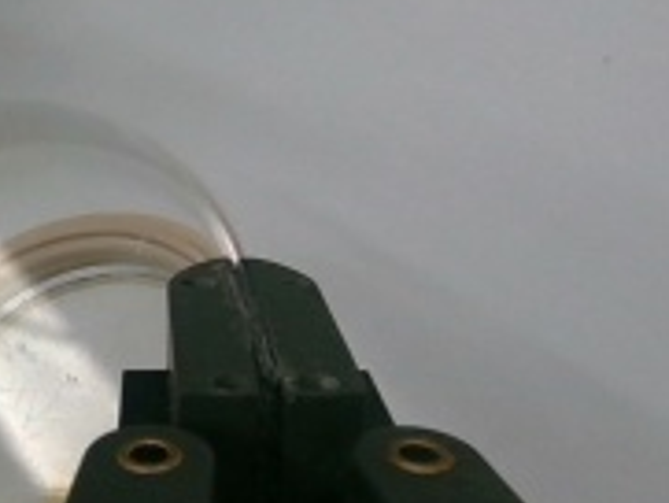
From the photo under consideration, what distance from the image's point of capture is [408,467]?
74 mm

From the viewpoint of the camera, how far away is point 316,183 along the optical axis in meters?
0.300

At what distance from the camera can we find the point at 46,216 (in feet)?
0.998

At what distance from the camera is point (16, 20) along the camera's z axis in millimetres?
396

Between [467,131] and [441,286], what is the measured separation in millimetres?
70

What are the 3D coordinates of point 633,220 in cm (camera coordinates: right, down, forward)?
(9.1, -0.9, 27.4)

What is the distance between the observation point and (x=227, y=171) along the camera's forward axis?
1.015ft

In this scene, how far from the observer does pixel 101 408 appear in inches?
9.53

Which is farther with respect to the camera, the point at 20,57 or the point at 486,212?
the point at 20,57

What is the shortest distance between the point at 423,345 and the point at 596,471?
5.8cm

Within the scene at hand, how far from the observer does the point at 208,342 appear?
0.091 metres

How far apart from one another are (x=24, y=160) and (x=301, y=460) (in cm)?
28.3

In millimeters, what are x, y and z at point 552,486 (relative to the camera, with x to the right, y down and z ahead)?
(55, 62, 222)

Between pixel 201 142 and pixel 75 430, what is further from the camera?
pixel 201 142

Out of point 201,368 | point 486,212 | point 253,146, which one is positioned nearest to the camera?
point 201,368

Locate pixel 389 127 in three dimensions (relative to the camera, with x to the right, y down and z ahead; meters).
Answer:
(0.019, -0.046, 0.313)

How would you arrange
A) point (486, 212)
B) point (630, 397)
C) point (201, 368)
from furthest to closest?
point (486, 212) > point (630, 397) > point (201, 368)

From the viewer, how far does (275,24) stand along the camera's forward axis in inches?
14.27

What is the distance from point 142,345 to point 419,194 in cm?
10.9

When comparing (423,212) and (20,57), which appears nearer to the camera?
(423,212)

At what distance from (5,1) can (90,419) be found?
0.269 metres

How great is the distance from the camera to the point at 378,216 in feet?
0.941
